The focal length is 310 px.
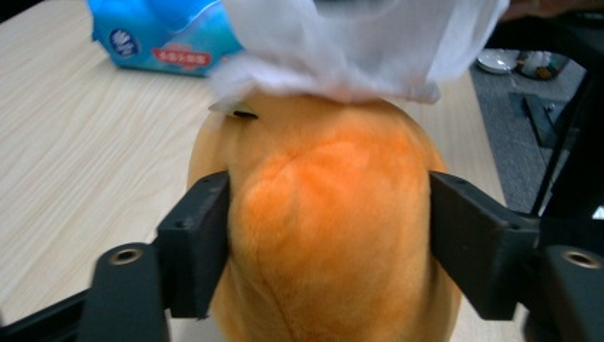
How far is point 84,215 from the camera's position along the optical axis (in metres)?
0.21

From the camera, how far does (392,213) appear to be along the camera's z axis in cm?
7.9

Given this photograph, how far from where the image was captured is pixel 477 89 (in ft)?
4.42

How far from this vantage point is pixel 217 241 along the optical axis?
77 mm

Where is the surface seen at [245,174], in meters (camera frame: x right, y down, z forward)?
(-0.015, 0.001, 0.085)

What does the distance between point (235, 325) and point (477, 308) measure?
0.06m

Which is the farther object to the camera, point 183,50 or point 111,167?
point 183,50

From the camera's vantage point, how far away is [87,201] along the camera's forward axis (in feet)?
0.72

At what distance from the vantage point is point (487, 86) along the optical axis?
1360 mm

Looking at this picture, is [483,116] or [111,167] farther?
[483,116]

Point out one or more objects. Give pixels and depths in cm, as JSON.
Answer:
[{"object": "orange plush toy", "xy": [328, 214], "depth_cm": 7.4}, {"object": "white tissue", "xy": [356, 43], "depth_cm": 9.1}, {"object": "blue tissue box", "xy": [157, 36], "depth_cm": 28.6}]

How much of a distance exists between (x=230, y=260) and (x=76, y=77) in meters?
0.35

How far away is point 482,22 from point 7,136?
355mm

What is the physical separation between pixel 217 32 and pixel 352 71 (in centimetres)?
22.0

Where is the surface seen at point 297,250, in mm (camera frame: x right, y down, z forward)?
(-1, 19, 73)

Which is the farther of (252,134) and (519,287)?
(252,134)

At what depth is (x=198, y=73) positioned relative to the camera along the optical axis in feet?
1.00

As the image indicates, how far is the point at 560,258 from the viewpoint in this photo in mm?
62
